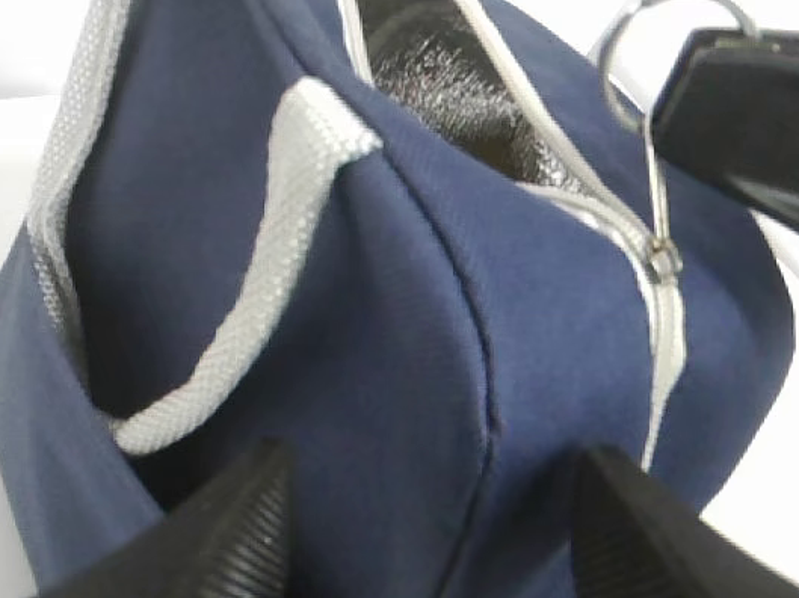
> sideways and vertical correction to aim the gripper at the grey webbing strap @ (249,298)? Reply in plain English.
Move the gripper 1.4 in to the left and 1.2 in up.
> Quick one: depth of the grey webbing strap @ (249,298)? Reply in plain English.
I'd say 5.3 in.
